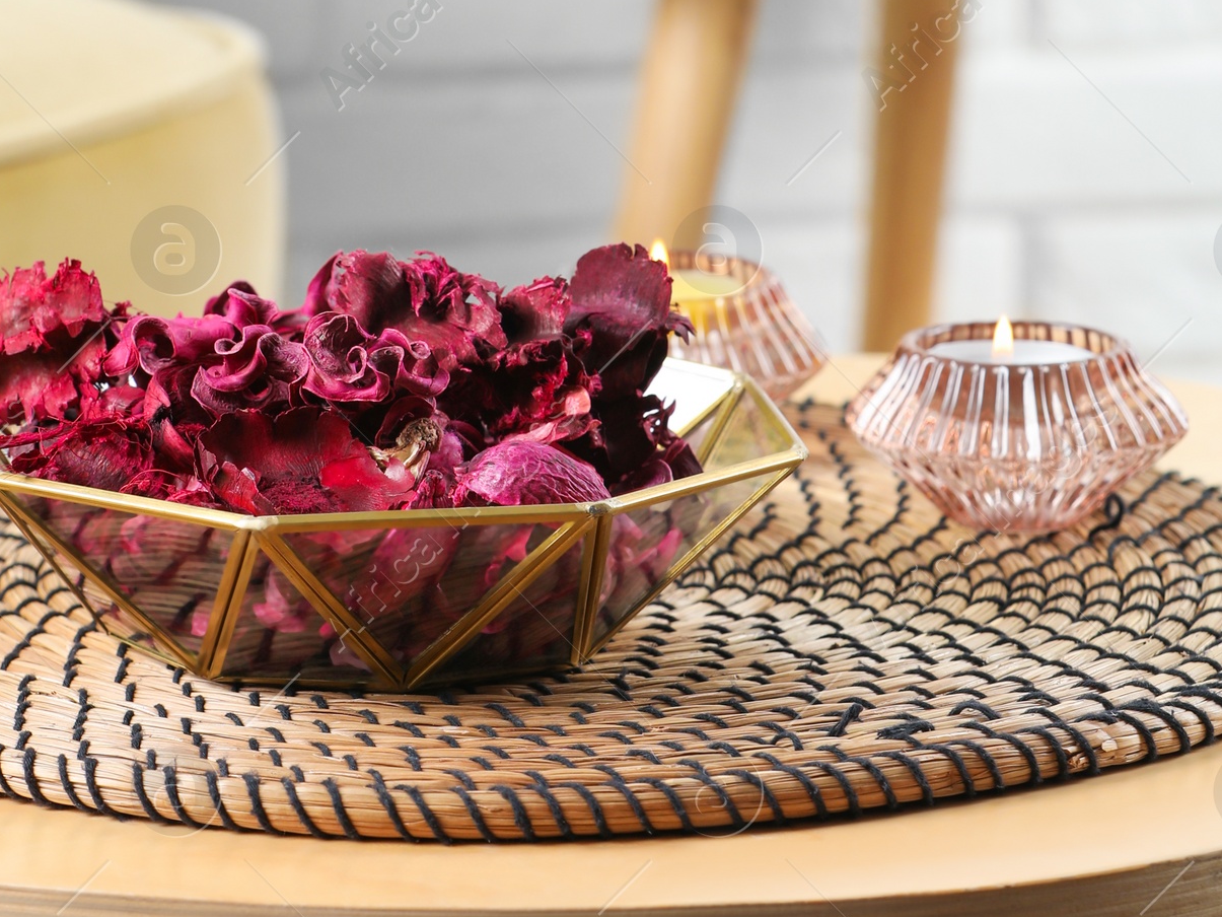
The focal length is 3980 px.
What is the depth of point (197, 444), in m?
0.895
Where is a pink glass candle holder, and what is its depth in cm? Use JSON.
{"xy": [1016, 421], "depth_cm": 100.0}
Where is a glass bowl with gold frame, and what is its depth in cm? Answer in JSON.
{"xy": [399, 565], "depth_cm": 87.7}
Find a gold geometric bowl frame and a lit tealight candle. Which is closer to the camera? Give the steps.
Gold geometric bowl frame: pixel (333, 611), depth ≈ 88.7 cm
Lit tealight candle: pixel (1009, 348), depth ≈ 103.1 cm
Comparison: 88.7 < 103.1
Answer: gold geometric bowl frame
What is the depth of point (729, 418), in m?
0.991
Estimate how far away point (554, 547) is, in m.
0.881
